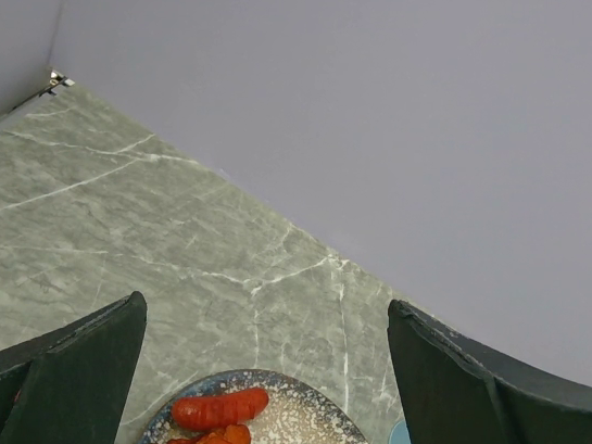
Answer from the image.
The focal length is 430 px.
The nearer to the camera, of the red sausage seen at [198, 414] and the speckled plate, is the red sausage.
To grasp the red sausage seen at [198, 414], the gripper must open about 26mm.
